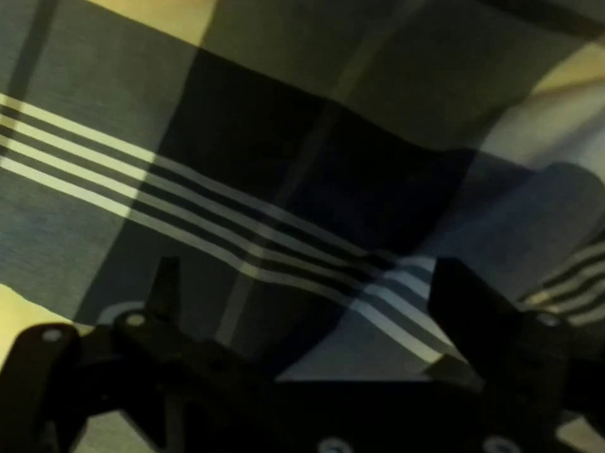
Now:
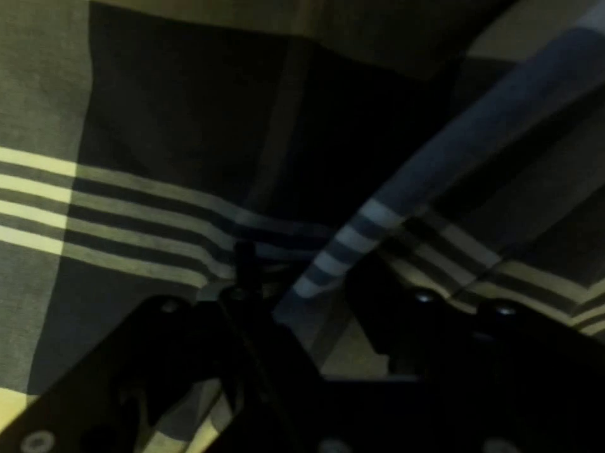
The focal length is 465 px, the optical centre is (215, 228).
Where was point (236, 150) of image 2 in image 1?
[271, 166]
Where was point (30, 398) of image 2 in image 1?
[72, 326]
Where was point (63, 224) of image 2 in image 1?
[133, 195]
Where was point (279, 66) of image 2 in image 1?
[310, 116]
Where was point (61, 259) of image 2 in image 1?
[126, 220]
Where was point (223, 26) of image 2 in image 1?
[280, 83]
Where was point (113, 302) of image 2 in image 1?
[157, 260]
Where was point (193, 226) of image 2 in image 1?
[229, 213]
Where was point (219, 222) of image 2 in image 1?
[249, 213]
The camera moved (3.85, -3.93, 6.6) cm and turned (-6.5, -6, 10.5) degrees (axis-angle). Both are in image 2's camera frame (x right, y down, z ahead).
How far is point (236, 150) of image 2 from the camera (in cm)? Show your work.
Same point in image 1: (271, 166)
Lens distortion: small
With the camera's turn undone = (271, 166) rotated by (6.5, 6, -10.5) degrees = (305, 96)
Disparity in x = 305 − 236 = 69 px
Pixels from centre = 305 − 215 = 90 px
Depth = (focal length × move right − pixels from centre × move ahead) / disparity = (465 × 3.85 − 90 × 6.6) / 69 = (1790.25 − 594) / 69 = 1196.25 / 69 = 17.3 cm
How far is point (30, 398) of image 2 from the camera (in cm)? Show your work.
Same point in image 1: (72, 326)
Lens distortion: small
With the camera's turn undone = (72, 326) rotated by (6.5, 6, -10.5) degrees = (140, 289)
Disparity in x = 140 − 30 = 110 px
Pixels from centre = 140 − 215 = -75 px
Depth = (focal length × move right − pixels from centre × move ahead) / disparity = (465 × 3.85 − (-75) × 6.6) / 110 = (1790.25 − (-495)) / 110 = 2285.25 / 110 = 20.8 cm
